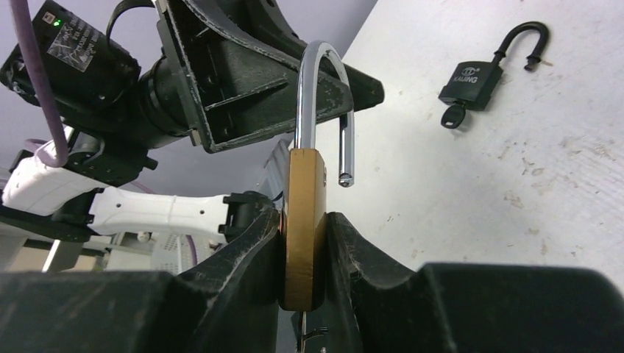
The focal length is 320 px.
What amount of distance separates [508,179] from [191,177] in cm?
67.9

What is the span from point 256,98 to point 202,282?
0.415 feet

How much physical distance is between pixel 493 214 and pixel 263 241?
0.289m

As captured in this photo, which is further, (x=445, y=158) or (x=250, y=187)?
(x=250, y=187)

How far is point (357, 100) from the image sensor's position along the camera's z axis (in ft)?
0.613

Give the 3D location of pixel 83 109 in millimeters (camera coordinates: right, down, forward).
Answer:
(-157, -46, 220)

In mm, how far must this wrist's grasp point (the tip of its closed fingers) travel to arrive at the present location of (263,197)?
370

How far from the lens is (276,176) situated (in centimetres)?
74.9

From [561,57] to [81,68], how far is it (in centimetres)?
40.3

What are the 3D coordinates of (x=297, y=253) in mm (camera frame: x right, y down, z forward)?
(-4, 25, 101)

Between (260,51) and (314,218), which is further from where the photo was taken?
(260,51)

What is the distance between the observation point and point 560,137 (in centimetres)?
28.3

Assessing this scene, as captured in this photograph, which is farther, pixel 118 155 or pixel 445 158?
pixel 445 158

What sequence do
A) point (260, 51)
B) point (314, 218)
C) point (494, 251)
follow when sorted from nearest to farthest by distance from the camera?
1. point (314, 218)
2. point (260, 51)
3. point (494, 251)

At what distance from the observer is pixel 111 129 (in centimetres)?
25.4

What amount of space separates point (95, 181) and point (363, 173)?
34.8cm

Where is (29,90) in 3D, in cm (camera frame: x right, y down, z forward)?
(-18.0, -5.5, 20.3)

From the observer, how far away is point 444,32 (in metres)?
0.443

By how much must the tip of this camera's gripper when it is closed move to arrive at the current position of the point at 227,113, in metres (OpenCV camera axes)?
(-0.044, -0.054, 0.034)

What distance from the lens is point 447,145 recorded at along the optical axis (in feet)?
1.254

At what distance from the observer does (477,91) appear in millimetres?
339

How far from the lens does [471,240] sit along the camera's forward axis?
1.058 feet

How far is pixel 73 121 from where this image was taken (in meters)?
0.239

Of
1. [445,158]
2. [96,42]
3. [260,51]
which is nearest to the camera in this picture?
[260,51]

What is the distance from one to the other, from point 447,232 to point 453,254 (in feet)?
0.083

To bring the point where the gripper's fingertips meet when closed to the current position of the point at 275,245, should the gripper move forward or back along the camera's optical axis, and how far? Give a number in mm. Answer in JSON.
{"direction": "back", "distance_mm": 39}

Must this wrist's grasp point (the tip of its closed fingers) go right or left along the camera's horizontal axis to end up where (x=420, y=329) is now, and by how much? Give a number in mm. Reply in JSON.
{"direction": "right", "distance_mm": 16}
